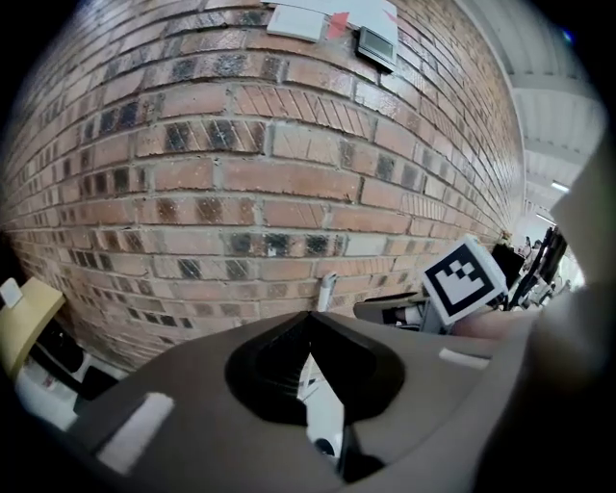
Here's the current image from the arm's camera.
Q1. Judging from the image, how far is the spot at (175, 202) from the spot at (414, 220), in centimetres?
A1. Approximately 52.8 cm.

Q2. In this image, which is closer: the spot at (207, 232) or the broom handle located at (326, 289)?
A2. The spot at (207, 232).

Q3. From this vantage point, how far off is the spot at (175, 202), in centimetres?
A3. Approximately 18.4 cm.

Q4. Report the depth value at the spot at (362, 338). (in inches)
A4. Approximately 2.5 in.

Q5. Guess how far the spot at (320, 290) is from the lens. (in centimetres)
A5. Approximately 33.3 cm.

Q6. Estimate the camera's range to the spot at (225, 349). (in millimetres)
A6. Approximately 53 mm.

